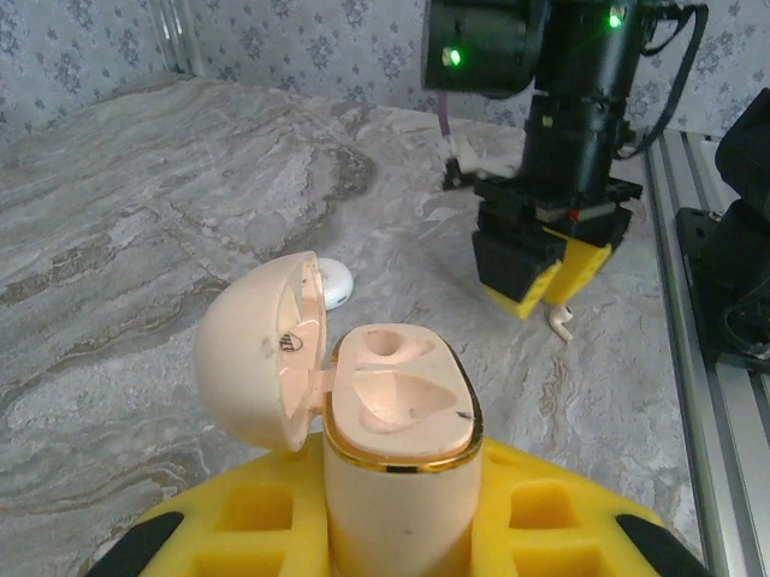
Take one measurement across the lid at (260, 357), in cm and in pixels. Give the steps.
True size ≈ 2.8 cm
Opposite edges: (254, 270), (268, 447)
Size in the image = √((268 - 254)² + (447 - 270)²) = 178 px
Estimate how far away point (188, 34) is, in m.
0.756
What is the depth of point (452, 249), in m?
0.428
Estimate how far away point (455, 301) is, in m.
0.379
